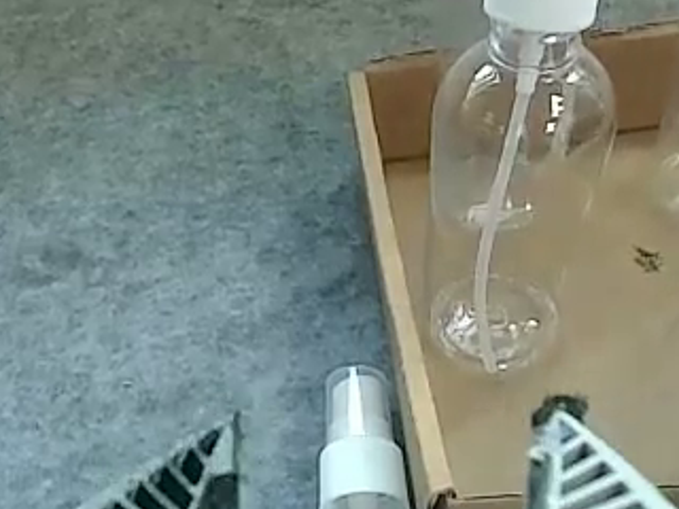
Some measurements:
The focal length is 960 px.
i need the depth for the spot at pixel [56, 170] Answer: Somewhere near 34.5 centimeters.
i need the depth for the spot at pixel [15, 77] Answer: Somewhere near 38.2 centimeters.
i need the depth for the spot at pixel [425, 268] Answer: Somewhere near 27.5 centimeters.
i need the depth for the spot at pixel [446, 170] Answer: Somewhere near 23.4 centimeters.
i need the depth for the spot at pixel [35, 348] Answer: Somewhere near 29.1 centimeters.
